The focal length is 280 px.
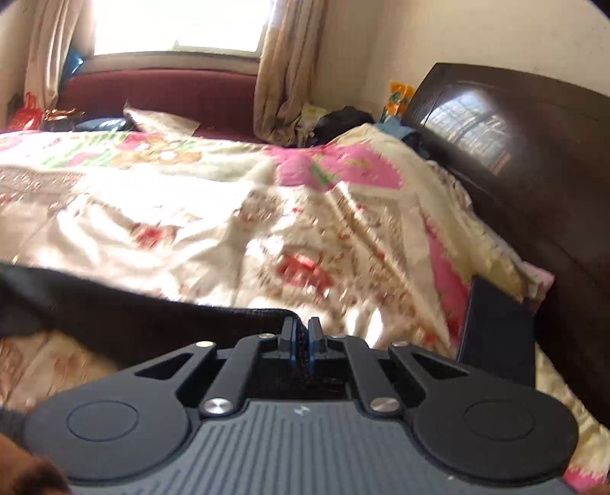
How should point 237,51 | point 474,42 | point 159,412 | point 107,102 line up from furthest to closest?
point 237,51 > point 107,102 > point 474,42 > point 159,412

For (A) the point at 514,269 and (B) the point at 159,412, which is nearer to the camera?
(B) the point at 159,412

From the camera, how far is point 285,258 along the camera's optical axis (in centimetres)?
46.3

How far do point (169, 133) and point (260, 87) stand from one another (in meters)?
0.703

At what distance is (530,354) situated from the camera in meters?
0.335

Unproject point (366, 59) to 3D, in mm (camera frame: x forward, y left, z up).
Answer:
(1733, -486, 1484)

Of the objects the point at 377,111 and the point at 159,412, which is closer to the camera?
the point at 159,412

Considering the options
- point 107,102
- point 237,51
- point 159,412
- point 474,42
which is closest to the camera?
point 159,412

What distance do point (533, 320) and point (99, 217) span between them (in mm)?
842

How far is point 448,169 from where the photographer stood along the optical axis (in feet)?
2.730

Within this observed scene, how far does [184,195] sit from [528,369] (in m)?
0.718

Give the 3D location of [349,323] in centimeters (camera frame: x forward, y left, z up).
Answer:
(37.0, -6.3, -9.1)

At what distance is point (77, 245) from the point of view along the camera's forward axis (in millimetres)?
351

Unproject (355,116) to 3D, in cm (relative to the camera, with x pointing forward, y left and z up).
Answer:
(137.2, -28.1, 74.9)

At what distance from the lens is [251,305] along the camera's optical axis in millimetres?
375

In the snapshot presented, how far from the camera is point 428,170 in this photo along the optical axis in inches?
27.19

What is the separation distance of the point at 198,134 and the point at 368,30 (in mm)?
1481

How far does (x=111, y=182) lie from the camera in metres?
0.527

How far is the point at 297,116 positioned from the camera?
1817 millimetres

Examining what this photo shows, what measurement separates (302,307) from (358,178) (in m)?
0.371

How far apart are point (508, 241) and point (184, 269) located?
2.383ft

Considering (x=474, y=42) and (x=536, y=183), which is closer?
(x=536, y=183)

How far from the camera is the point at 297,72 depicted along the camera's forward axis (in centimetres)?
165.5
